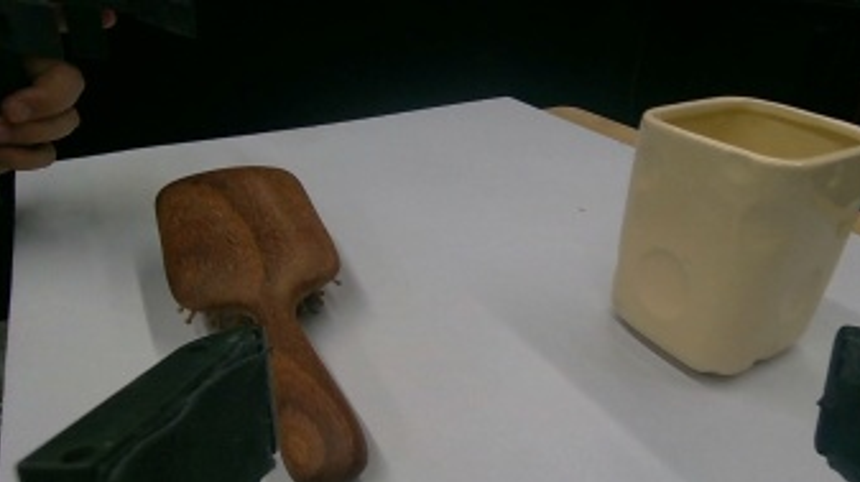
[INFO] width (the cup @ <741, 230>): 98 mm.
[INFO] camera-nearest of the hairbrush @ <256, 256> and the cup @ <741, 230>: The cup.
